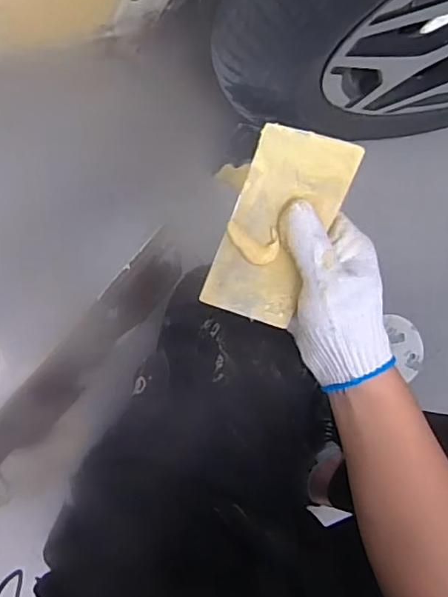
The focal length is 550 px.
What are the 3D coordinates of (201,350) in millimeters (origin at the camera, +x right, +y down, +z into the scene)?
(-26, 58, 594)

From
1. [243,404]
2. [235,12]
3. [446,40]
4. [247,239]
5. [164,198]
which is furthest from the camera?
[164,198]

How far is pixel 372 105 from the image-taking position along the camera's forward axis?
76.3 centimetres

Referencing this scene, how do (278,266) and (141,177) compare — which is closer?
(278,266)

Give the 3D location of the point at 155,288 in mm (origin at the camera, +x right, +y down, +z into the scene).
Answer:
(-54, -7, 430)

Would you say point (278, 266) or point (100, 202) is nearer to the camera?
point (278, 266)

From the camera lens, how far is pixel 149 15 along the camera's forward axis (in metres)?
0.450

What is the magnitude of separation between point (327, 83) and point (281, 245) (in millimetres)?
344

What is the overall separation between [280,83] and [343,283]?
302 millimetres

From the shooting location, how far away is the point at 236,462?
1.815 feet

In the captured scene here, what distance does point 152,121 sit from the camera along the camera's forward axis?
28.60 inches

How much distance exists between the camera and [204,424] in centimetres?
56.8

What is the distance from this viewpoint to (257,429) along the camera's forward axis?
563 mm

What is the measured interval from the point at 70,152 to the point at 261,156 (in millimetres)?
479

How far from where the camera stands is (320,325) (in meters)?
0.393

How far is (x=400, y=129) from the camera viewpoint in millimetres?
889

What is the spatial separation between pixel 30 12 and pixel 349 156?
23.7 cm

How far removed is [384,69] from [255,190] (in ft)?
1.244

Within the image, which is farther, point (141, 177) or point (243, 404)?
point (141, 177)

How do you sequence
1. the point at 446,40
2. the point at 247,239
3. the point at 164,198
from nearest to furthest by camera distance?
the point at 247,239
the point at 446,40
the point at 164,198

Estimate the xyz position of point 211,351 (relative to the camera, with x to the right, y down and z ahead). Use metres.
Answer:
(-0.014, 0.058, 0.589)

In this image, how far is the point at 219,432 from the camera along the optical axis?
561 millimetres

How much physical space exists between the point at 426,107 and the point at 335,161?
524 mm
